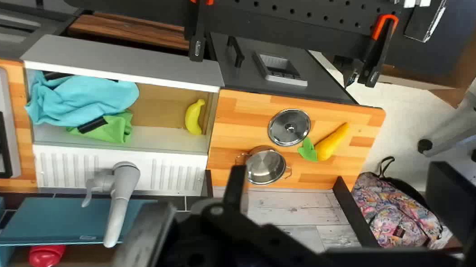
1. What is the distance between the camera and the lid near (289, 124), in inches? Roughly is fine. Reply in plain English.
In this image, the depth of the lid near (289, 124) is roughly 28 inches.
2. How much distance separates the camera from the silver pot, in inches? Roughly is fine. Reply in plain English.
Looking through the camera, the silver pot is about 30 inches away.
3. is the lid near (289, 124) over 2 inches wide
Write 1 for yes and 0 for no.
1
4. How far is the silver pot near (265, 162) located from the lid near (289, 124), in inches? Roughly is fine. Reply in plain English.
The straight-line distance between the silver pot near (265, 162) and the lid near (289, 124) is 4 inches.
